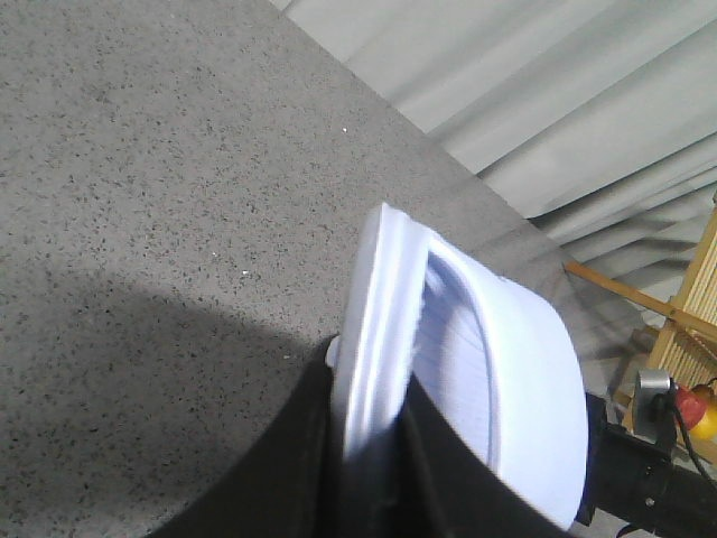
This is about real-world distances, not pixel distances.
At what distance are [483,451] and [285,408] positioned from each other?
0.097 m

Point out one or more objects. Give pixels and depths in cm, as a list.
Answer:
- red button (699, 410): 84.0 cm

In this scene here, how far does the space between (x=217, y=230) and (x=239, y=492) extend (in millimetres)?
302

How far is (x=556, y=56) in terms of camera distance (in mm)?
678

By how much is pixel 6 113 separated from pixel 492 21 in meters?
0.494

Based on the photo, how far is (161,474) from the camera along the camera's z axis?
264 millimetres

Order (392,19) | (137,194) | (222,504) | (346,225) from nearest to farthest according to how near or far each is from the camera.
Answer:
(222,504) → (137,194) → (346,225) → (392,19)

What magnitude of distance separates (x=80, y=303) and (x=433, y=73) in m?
0.504

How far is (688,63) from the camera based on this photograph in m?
0.708

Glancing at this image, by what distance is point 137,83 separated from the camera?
14.03 inches

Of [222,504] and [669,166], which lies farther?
[669,166]

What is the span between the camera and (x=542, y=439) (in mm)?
153

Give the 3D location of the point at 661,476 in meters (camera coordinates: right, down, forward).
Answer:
(0.227, 0.173, 0.419)

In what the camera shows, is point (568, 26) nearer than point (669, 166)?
Yes

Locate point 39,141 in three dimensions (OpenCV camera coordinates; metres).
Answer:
(-0.164, -0.054, 0.286)

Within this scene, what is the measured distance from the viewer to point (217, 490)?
69mm

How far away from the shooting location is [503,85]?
0.684 meters

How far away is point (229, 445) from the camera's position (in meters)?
0.299
